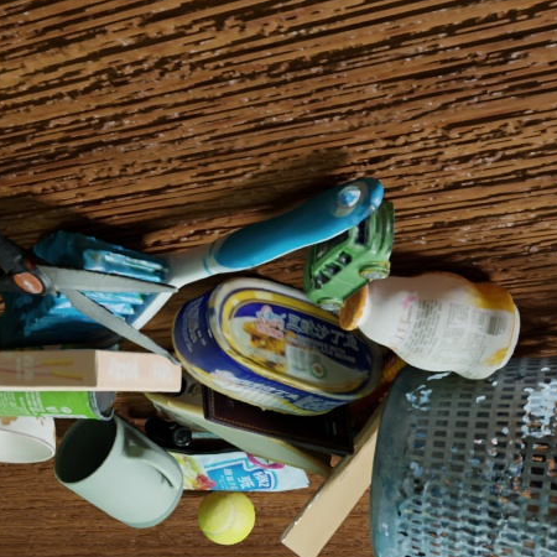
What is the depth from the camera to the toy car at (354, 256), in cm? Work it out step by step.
Edge pixels: (303, 291), (394, 233)
Physical size across the view ≈ 6.3 cm
Size in the image = √((394 − 303)² + (291 − 233)²) = 108 px
Focal length ≈ 1140 px
Distance = focal length × physical size ÷ size in the image = 1140 × 6.3 ÷ 108 = 66.5 cm
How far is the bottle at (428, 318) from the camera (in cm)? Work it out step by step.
Edge pixels: (346, 299), (517, 341)
Physical size across the view ≈ 11.1 cm
Size in the image = √((517 − 346)² + (341 − 299)²) = 176 px
Distance = focal length × physical size ÷ size in the image = 1140 × 11.1 ÷ 176 = 71.9 cm
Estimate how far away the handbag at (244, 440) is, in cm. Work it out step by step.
Edge pixels: (145, 392), (330, 472)
Physical size across the view ≈ 16.8 cm
Size in the image = √((330 − 145)² + (472 − 392)²) = 202 px
Distance = focal length × physical size ÷ size in the image = 1140 × 16.8 ÷ 202 = 94.8 cm
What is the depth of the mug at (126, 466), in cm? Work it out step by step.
Edge pixels: (65, 433), (176, 506)
Physical size across the view ≈ 12.7 cm
Size in the image = √((176 − 65)² + (506 − 433)²) = 133 px
Distance = focal length × physical size ÷ size in the image = 1140 × 12.7 ÷ 133 = 108.9 cm
